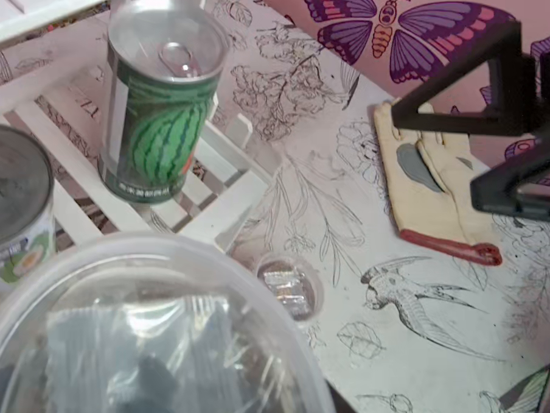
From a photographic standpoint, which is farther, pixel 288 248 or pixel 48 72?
pixel 288 248

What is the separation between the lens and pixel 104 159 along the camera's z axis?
27.6cm

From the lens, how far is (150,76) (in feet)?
0.678

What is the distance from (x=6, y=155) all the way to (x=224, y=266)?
0.559 ft

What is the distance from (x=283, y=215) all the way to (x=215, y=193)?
0.639ft

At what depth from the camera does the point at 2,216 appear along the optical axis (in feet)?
0.576

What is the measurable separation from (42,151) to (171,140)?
0.079 meters

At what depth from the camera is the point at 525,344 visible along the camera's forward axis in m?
0.557

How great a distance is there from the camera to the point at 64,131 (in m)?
0.318

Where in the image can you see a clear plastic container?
[146,393]

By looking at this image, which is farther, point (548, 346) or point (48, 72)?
point (548, 346)

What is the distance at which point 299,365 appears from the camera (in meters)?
0.086

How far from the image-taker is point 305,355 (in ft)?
0.284

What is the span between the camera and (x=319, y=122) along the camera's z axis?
631mm

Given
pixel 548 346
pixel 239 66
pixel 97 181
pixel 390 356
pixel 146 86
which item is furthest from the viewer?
pixel 239 66

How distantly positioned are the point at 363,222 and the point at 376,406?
0.196 metres

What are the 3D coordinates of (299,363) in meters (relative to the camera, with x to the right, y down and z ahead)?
(0.003, 0.028, 0.086)

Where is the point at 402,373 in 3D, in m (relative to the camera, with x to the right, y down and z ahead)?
(0.116, 0.151, 0.478)
